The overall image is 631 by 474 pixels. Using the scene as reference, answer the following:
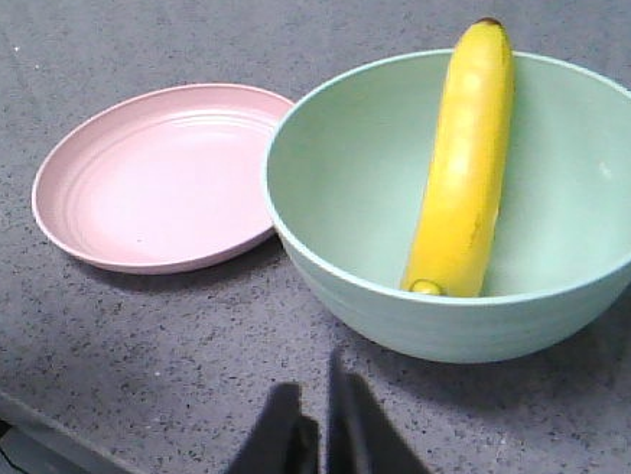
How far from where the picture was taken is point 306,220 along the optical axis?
15.15 inches

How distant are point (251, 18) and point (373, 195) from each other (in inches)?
13.13

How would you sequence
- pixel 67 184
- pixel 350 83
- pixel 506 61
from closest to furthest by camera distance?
pixel 506 61 → pixel 350 83 → pixel 67 184

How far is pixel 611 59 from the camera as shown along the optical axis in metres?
0.57

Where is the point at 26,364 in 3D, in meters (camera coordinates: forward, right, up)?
(0.401, -0.163, -0.072)

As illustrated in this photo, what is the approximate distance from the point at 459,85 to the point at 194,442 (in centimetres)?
23.1

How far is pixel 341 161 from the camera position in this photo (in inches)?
16.43

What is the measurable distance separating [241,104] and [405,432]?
0.29 meters

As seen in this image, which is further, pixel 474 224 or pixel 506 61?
pixel 506 61

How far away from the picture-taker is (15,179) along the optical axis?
531 mm

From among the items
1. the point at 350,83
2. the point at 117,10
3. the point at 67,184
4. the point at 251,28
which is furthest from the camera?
the point at 117,10

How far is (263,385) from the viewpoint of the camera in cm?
37.5

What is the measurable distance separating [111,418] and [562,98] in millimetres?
298

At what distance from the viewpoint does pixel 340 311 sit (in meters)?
0.33

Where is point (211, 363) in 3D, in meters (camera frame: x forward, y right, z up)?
(0.389, -0.057, -0.069)

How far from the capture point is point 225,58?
2.093ft

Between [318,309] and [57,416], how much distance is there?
0.496 feet

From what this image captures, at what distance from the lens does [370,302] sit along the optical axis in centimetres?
29.4

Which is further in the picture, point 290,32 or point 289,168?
point 290,32

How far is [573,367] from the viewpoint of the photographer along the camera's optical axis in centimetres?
36.5

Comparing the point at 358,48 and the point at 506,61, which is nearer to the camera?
the point at 506,61

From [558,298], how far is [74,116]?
1.466 feet

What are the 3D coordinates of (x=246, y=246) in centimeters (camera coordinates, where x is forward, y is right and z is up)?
(42.5, -4.2, -0.6)
